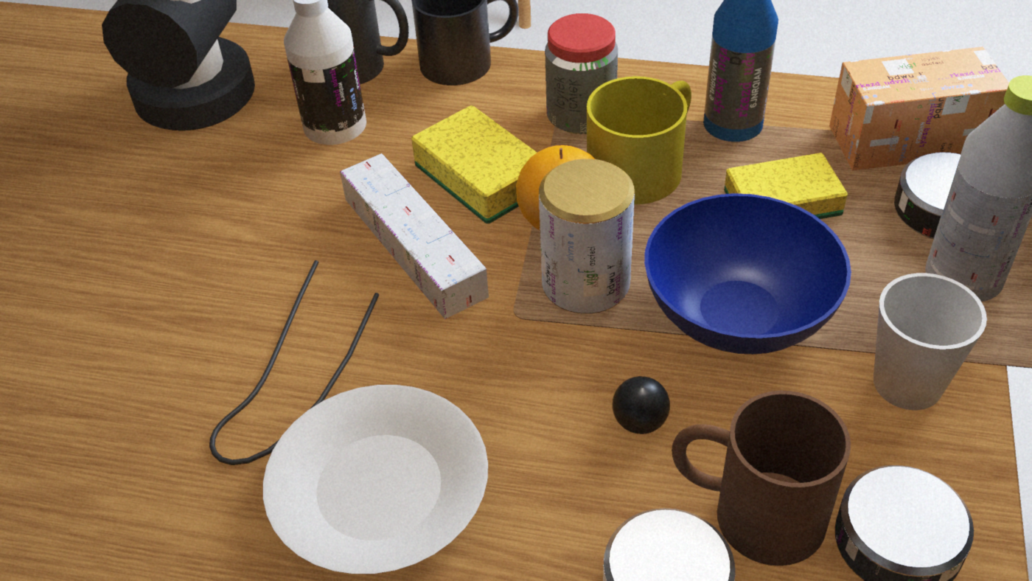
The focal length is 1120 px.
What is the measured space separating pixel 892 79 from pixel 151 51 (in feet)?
2.243

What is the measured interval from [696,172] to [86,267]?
555mm

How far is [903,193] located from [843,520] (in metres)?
0.343

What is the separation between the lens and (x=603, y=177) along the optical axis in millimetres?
873

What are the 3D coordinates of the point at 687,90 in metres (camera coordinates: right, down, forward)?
(0.158, -0.185, 1.033)

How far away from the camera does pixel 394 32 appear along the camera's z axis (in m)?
2.545

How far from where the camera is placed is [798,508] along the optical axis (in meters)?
0.708

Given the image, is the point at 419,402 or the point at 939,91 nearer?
the point at 419,402

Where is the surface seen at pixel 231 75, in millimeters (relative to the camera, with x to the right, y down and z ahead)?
(-283, -214, 1118)

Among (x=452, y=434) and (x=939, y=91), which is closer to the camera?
(x=452, y=434)

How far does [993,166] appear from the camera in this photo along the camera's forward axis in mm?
821

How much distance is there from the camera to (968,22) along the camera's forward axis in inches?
97.56

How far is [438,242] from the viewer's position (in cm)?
93.8

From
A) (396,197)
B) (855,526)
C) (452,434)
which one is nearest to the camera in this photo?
(855,526)

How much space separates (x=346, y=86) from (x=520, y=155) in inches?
7.19

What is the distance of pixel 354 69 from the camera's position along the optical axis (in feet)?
3.464

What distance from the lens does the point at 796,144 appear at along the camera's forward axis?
3.481 ft
